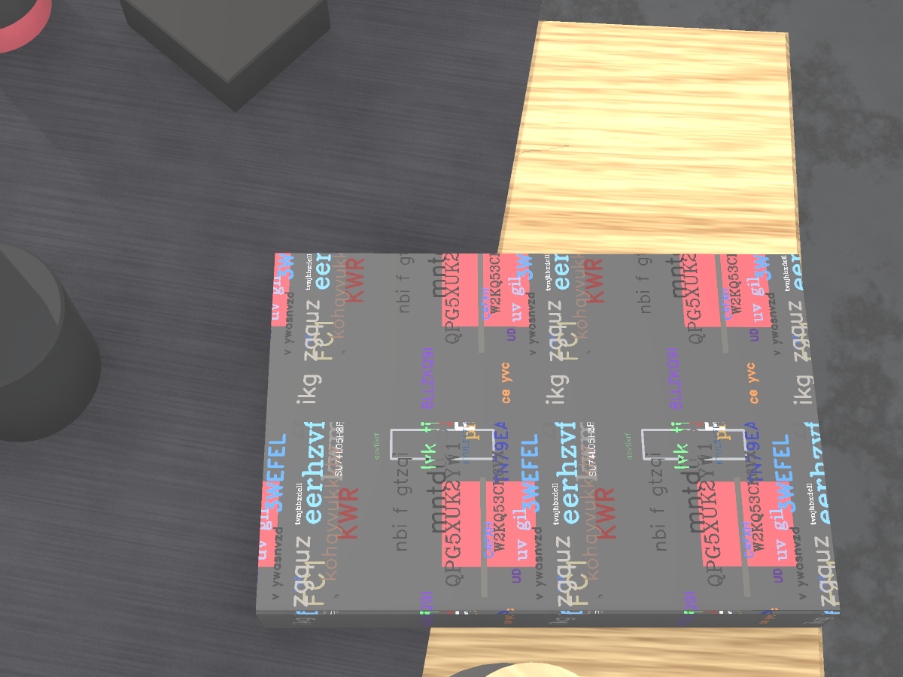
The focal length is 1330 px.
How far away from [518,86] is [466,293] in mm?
111

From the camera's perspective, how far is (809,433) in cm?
46.5

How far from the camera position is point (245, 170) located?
0.53 meters

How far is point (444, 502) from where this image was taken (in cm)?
45.4

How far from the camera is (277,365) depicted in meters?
0.47

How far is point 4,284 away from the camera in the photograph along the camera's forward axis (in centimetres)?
45.2

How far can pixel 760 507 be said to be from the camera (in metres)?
0.46

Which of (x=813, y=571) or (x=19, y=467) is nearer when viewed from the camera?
(x=813, y=571)

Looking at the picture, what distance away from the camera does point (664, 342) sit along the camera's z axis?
1.568 feet

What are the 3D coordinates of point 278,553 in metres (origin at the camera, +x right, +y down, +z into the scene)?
(-0.058, 0.072, 0.447)

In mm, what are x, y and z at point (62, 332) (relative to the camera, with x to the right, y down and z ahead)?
(-131, -2, 448)

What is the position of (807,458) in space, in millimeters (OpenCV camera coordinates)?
(123, 42, 462)

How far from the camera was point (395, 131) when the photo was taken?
540 mm

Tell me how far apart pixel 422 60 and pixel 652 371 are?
17.2 centimetres

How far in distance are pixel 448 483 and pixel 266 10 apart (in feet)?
0.69

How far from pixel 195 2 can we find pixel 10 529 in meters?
0.22

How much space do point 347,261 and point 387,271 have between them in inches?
0.60

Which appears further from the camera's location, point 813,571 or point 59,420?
point 59,420

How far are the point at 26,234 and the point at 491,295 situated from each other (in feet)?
0.61

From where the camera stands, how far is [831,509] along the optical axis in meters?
1.23
